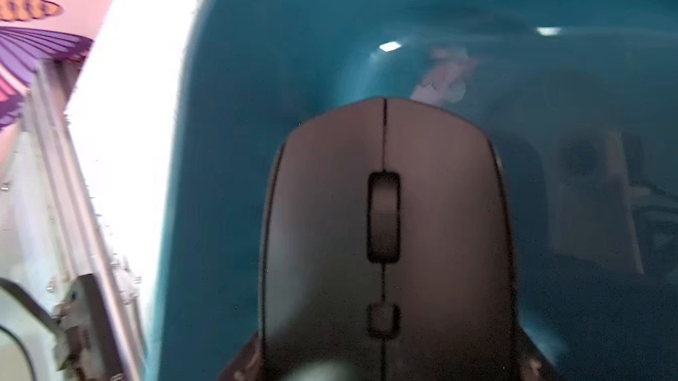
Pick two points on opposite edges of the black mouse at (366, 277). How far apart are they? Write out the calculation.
Real size ≈ 5.3 cm
Endpoints: (260, 277), (513, 277)
Size in the image = 513 − 260 = 253 px
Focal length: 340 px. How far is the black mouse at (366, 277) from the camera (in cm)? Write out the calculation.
Distance from the camera = focal length × real size ÷ size in the image = 340 × 5.3 ÷ 253 = 7.1 cm
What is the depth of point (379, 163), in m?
0.073
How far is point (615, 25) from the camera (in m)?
0.097
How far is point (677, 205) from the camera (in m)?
0.090
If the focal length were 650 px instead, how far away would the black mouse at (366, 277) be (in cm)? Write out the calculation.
Distance from the camera = focal length × real size ÷ size in the image = 650 × 5.3 ÷ 253 = 13.6 cm
